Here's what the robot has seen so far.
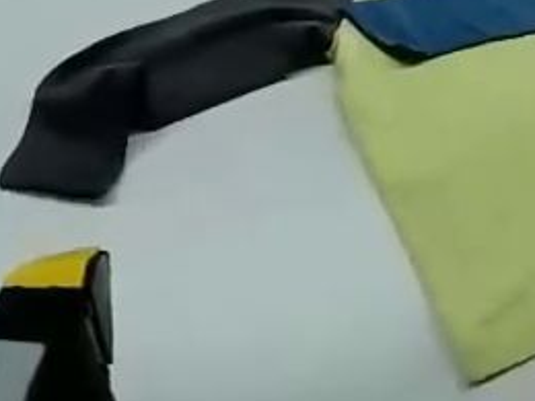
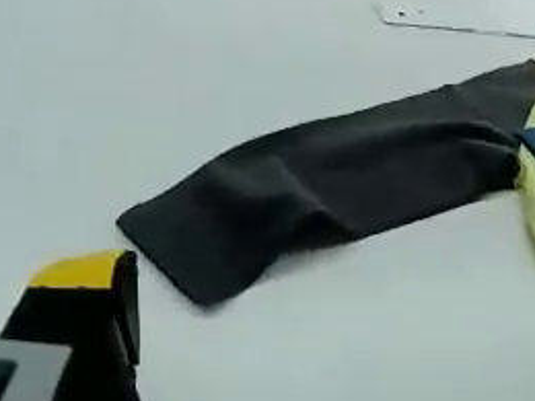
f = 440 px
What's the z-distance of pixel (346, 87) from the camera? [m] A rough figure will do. about 0.40 metres
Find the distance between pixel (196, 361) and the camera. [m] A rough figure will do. about 0.23 metres
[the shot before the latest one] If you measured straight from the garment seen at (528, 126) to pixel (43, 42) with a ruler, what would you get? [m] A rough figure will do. about 0.43 metres
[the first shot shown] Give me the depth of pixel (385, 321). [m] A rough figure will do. about 0.21 metres
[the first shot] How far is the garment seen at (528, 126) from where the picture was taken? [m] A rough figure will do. about 0.27 metres
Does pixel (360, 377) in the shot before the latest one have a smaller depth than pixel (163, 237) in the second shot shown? yes
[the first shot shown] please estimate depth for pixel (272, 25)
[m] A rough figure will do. about 0.32 metres
